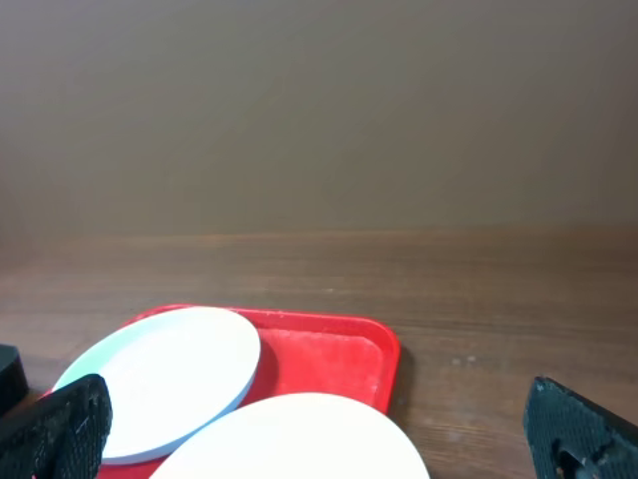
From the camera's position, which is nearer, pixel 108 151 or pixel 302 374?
pixel 302 374

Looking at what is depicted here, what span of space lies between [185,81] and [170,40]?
0.055m

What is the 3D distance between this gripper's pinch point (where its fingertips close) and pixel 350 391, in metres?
0.268

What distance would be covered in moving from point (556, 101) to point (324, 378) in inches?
16.37

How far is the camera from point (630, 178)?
0.522 meters

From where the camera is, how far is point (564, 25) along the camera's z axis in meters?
0.469

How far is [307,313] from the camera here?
46.5cm

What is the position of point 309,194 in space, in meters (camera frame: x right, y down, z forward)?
(-0.015, -0.066, 0.637)

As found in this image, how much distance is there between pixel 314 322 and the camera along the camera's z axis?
427mm

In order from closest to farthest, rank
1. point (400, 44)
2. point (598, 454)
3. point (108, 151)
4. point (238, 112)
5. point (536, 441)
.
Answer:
point (598, 454), point (536, 441), point (400, 44), point (238, 112), point (108, 151)

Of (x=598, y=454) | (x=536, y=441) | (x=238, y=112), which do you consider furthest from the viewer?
(x=238, y=112)

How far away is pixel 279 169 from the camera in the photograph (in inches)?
24.79

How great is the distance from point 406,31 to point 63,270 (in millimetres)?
598

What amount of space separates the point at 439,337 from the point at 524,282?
131 millimetres

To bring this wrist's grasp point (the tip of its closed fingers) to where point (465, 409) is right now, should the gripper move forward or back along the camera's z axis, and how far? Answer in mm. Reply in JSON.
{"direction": "forward", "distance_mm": 224}

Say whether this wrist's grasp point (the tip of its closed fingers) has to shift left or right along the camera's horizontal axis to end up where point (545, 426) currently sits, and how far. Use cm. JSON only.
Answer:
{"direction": "right", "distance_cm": 4.7}

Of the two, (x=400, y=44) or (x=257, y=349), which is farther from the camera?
(x=400, y=44)

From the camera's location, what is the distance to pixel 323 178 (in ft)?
2.034

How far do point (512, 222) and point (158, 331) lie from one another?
0.464 metres

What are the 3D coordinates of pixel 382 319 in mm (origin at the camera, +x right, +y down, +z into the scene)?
(63, 81, 434)

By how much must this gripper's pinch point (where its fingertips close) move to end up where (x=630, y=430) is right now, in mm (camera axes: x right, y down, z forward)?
(50, -4, -27)

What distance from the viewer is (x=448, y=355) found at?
374mm

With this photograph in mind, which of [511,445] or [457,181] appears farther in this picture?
[457,181]

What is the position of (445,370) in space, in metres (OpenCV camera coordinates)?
(0.105, 0.109, 0.358)

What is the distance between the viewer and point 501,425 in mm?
302

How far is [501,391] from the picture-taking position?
1.080 feet

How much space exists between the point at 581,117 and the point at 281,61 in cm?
37.4
